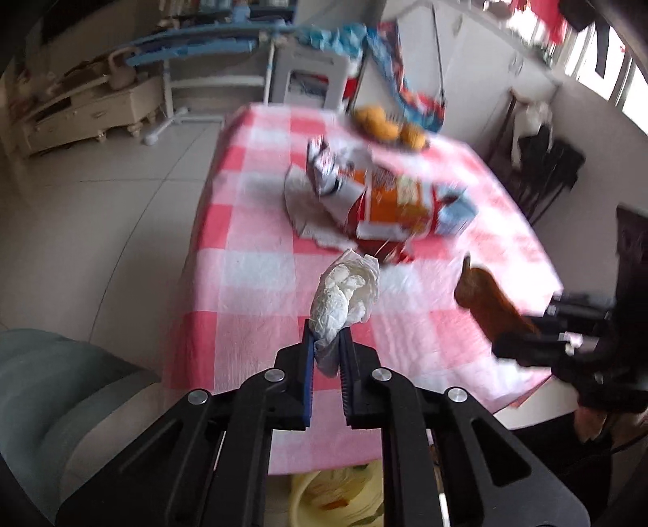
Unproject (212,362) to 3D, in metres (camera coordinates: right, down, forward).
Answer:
(-0.067, 0.061, 0.135)

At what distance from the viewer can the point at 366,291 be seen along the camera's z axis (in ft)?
0.401

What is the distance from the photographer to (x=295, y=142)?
30.2 centimetres

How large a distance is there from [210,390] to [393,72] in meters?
1.254

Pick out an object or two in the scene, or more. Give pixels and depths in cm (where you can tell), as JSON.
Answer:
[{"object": "counter", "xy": [251, 280], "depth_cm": 17.6}, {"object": "yellowish container", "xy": [340, 495]}, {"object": "crumpled white tissue", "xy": [344, 292], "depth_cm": 11.6}, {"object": "silvery wrapper", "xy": [324, 170], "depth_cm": 18.5}]

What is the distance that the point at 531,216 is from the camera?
99.0cm

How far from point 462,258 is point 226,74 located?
1431 mm

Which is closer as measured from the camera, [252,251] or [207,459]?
[207,459]

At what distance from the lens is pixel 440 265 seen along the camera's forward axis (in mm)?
229

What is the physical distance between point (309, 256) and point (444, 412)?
15.8 centimetres

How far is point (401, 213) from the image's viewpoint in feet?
0.637

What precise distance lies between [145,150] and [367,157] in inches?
47.59

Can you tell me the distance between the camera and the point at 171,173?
0.828m

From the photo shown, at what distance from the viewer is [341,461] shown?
0.115 m

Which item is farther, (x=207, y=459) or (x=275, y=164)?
(x=275, y=164)

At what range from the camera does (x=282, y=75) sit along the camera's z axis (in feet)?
3.003

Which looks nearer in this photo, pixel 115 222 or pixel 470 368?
pixel 470 368

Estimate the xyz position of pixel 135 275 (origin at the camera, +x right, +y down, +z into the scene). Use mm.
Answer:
(-530, 35, 564)
